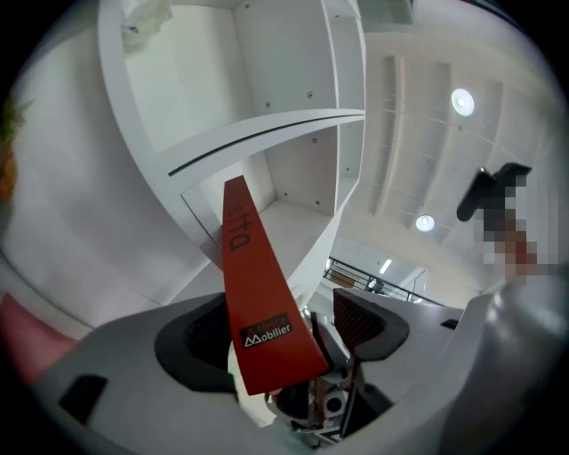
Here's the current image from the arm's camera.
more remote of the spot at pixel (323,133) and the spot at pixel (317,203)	the spot at pixel (317,203)
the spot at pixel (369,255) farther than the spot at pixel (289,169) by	459.8 cm
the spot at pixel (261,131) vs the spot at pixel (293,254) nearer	the spot at pixel (261,131)
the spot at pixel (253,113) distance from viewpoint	31.1 cm
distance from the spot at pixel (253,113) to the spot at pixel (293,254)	40.8 cm
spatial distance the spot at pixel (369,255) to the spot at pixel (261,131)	613.8 cm
